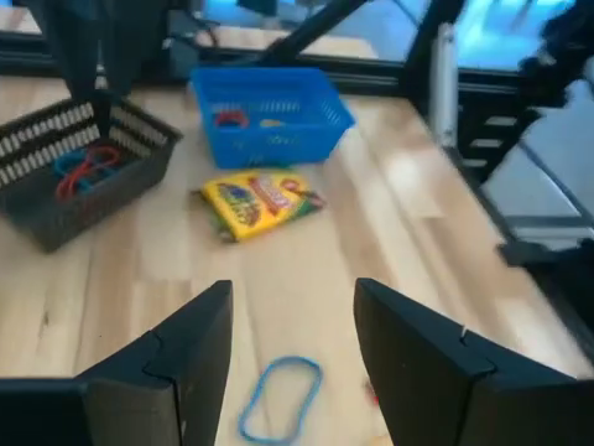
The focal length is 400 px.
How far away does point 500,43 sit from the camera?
10.059 ft

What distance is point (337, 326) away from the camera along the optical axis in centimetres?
31.7

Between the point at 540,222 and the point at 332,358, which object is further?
the point at 540,222

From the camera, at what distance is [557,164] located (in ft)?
7.335

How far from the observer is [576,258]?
836 mm

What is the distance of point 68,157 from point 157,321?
0.633 ft

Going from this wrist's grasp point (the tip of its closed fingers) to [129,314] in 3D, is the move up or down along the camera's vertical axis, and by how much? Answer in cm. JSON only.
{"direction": "down", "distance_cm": 4.7}

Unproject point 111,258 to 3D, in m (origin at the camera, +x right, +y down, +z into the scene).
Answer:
(-0.150, 0.029, 0.312)

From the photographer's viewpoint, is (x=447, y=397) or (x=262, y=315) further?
(x=262, y=315)

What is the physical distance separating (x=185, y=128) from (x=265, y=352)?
27.3 centimetres

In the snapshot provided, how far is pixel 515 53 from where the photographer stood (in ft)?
9.806

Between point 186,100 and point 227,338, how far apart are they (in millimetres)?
441

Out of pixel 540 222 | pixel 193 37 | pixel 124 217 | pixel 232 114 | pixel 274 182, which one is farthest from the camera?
pixel 540 222

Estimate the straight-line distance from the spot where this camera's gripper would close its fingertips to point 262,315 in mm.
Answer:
207

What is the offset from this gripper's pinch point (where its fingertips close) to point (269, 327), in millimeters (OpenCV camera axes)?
(-22, 59, 192)

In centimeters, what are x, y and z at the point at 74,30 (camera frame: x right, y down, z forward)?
(-12.7, -11.0, 21.8)

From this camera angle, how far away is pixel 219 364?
0.276 feet

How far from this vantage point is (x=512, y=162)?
2.154m

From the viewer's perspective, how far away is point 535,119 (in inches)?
26.16

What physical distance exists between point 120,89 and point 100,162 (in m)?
0.187

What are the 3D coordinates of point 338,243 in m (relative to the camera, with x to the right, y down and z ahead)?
(0.037, 0.019, 0.376)

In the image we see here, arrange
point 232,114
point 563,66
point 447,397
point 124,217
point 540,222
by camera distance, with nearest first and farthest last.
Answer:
point 447,397
point 124,217
point 232,114
point 563,66
point 540,222

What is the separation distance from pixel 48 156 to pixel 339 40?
1.611 ft

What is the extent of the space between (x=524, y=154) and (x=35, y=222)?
2.440 metres

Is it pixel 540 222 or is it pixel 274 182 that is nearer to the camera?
pixel 274 182

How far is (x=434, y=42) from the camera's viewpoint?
1.748ft

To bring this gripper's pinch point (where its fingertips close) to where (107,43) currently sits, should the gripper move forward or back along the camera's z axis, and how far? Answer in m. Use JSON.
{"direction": "forward", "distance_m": 0.089}
